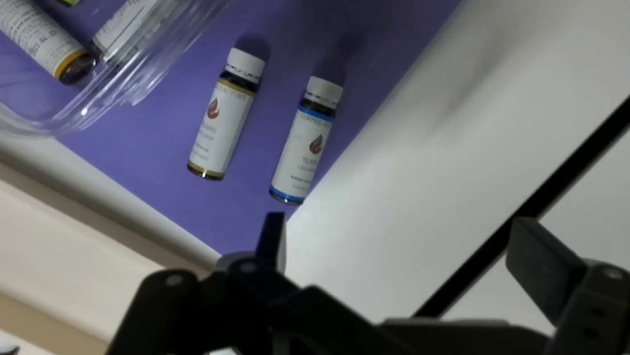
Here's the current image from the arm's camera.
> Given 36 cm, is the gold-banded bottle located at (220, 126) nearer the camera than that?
yes
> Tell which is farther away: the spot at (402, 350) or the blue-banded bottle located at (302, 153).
blue-banded bottle located at (302, 153)
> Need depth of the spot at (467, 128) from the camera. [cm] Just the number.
27.9
